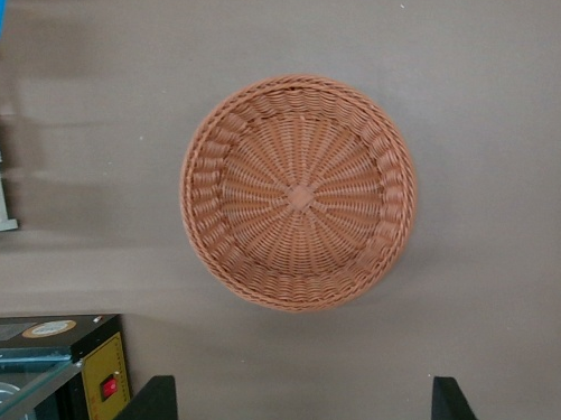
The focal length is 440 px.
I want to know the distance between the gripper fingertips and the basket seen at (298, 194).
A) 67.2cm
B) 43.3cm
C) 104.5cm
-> B
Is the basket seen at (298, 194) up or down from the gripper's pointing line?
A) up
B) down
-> A
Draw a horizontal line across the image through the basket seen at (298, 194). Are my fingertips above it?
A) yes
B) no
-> B
